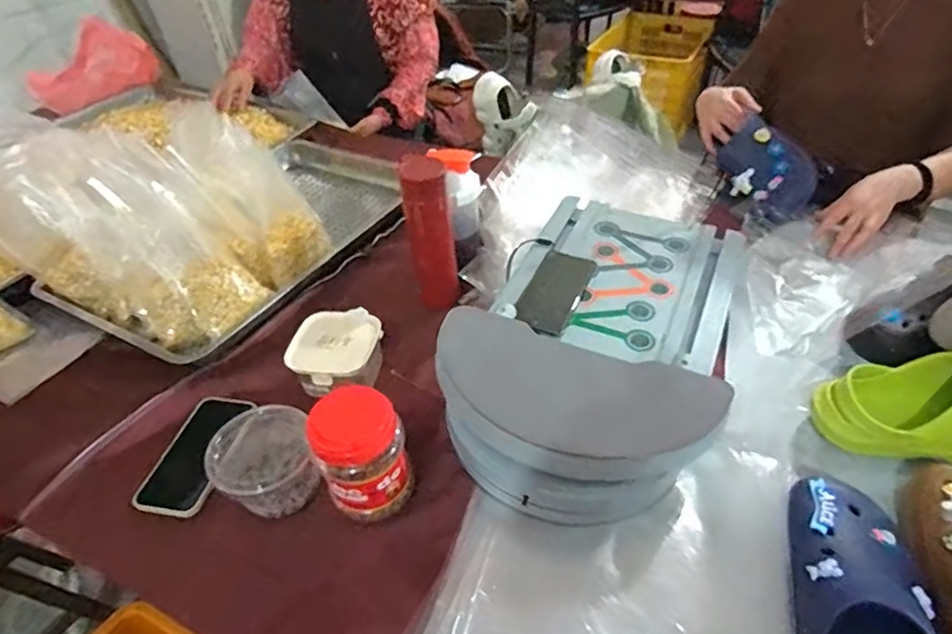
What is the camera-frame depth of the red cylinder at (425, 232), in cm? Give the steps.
Edges: (419, 154), (439, 310)
True size across the line of sight ≈ 23.0 cm
Size in pixels = √((439 − 419)² + (310 − 154)²) = 157 px
Focal length ≈ 570 px
Depth = focal length × true size ÷ size in pixels = 570 × 23.0 ÷ 157 = 83.5 cm
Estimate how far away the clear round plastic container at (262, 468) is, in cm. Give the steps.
Edges: (204, 468), (318, 468)
True size across the line of sight ≈ 13.0 cm
Size in pixels = 318 − 204 = 114 px
Depth = focal length × true size ÷ size in pixels = 570 × 13.0 ÷ 114 = 65.0 cm
